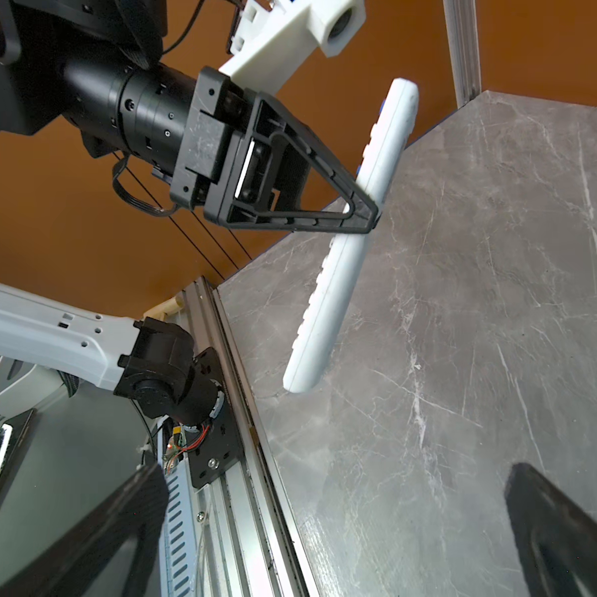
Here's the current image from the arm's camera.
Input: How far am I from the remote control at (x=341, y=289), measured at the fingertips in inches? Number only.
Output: 4.6
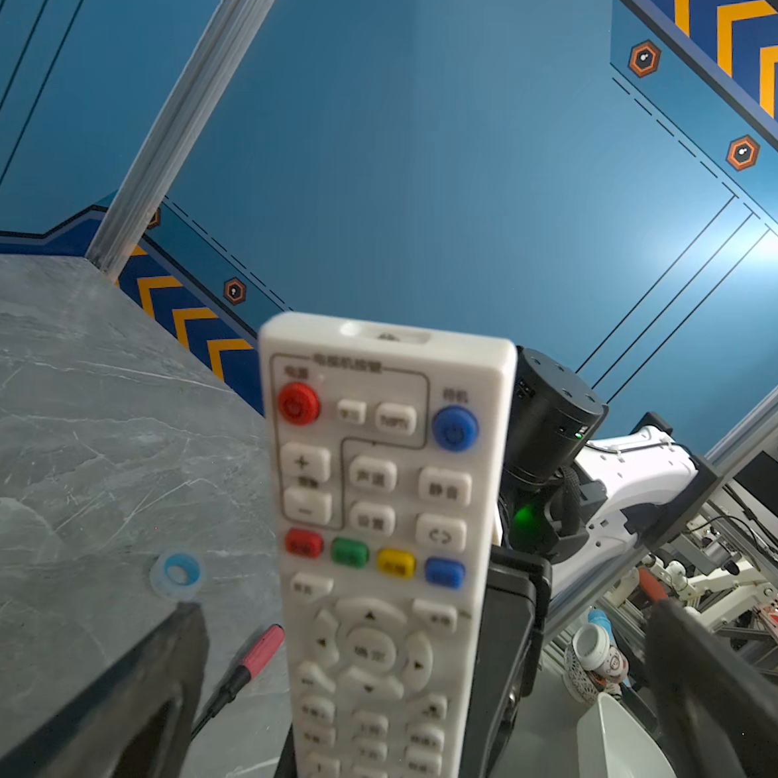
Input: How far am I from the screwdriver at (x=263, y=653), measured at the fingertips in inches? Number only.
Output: 17.2
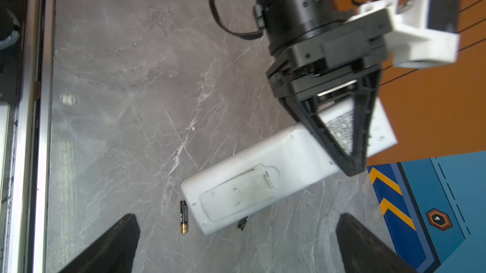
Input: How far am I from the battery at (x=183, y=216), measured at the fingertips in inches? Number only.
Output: 9.9
